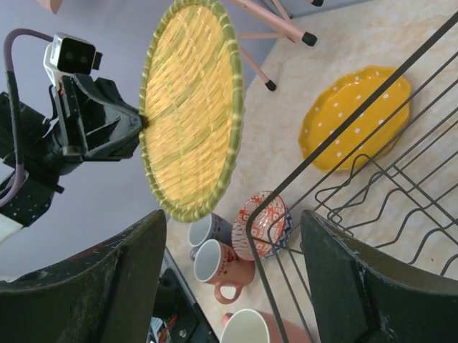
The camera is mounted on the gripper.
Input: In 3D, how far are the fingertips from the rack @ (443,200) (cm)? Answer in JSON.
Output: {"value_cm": 31.7}
